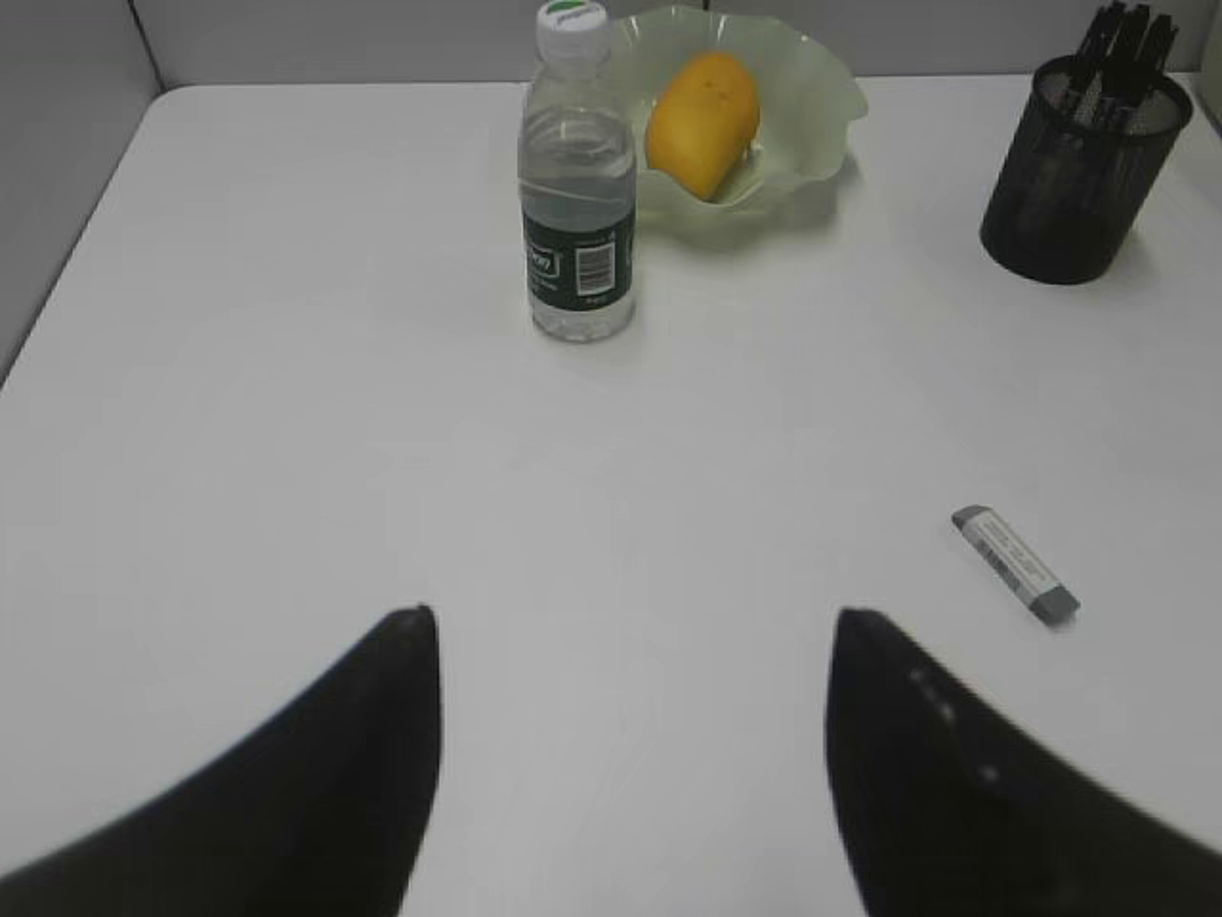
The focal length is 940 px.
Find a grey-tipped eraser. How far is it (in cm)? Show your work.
Location: (1016, 566)
Edges: (966, 508), (1067, 622)
Apparent span = sqrt((1067 - 966)^2 + (622 - 508)^2) = 152 px
Actual span: about 6.4 cm
Distance from the camera = focal length * actual span / apparent span = 940 * 6.4 / 152 = 39.6 cm
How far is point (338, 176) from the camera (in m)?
0.62
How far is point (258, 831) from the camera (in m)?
0.07
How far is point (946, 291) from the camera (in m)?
0.55
